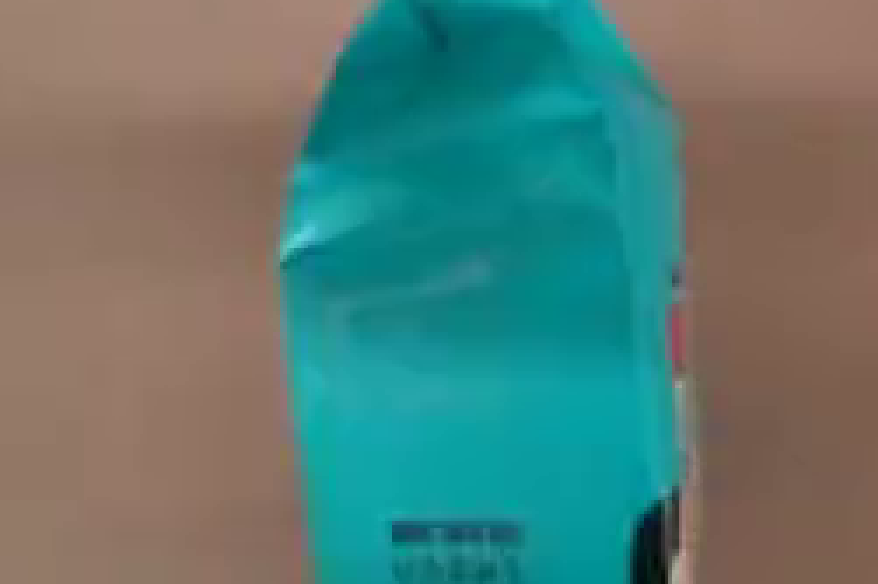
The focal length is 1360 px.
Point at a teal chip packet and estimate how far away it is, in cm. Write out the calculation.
Location: (487, 208)
Edges: (306, 493), (680, 486)
Span in pixels = √((680 − 306)² + (493 − 486)²) = 374 px
Physical span ≈ 2.9 cm
Distance from the camera = focal length × physical span ÷ span in pixels = 1360 × 2.9 ÷ 374 = 10.5 cm
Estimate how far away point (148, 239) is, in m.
0.26
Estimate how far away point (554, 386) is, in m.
0.10
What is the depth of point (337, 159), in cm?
10.0
